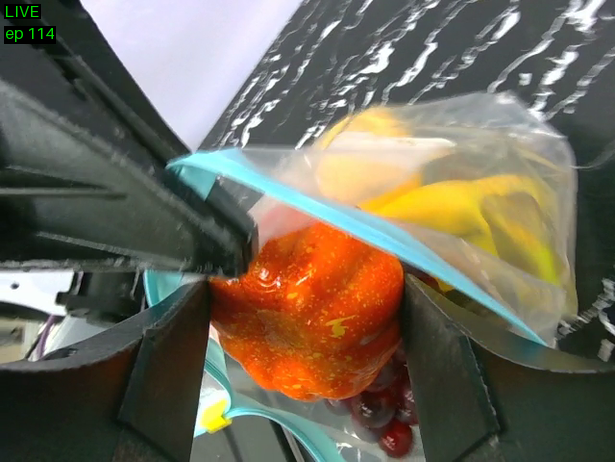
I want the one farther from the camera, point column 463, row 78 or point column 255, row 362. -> point column 463, row 78
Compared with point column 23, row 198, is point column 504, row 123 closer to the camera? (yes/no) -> no
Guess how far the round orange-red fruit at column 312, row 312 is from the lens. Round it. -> about 12cm
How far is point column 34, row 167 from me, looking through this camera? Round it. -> about 9cm
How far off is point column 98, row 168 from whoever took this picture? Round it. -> about 9cm
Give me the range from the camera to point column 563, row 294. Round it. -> about 22cm
